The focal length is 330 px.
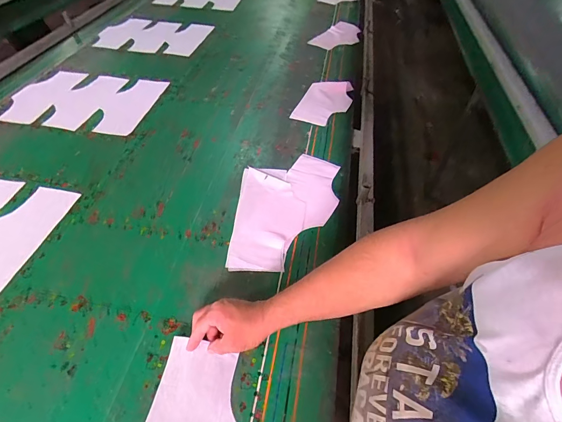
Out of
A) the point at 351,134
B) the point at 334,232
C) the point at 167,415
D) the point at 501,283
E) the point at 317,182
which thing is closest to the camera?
the point at 501,283

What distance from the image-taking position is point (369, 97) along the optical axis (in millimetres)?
1102

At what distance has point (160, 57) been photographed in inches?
53.32

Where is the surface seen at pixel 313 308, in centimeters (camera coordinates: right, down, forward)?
(4.8, 14.2, 48.6)

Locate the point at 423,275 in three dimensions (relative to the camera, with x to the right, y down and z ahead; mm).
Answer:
(179, 81, 414)

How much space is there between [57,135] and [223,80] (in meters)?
0.568

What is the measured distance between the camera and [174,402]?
20.28 inches

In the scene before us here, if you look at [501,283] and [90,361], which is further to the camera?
[90,361]

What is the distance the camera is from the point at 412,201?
85.37 inches

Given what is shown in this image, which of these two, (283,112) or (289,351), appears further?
(283,112)

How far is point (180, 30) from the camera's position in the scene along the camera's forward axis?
1.585m

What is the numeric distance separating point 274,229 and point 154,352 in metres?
0.337

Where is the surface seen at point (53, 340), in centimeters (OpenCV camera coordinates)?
(-39.5, 22.5, 57.6)

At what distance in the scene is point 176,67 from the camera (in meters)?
1.383

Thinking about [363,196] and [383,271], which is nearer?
[383,271]

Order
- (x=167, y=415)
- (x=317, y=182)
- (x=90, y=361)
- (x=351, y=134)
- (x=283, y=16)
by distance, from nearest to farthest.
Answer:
(x=167, y=415) → (x=90, y=361) → (x=317, y=182) → (x=351, y=134) → (x=283, y=16)

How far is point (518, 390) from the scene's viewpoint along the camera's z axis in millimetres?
252

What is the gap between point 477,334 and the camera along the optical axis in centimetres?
28.8

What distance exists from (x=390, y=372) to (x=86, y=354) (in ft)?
1.619

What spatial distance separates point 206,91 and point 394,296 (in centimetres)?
99.9

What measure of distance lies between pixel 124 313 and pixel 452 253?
0.558m

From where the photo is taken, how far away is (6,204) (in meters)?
0.788

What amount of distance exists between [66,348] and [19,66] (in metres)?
1.291
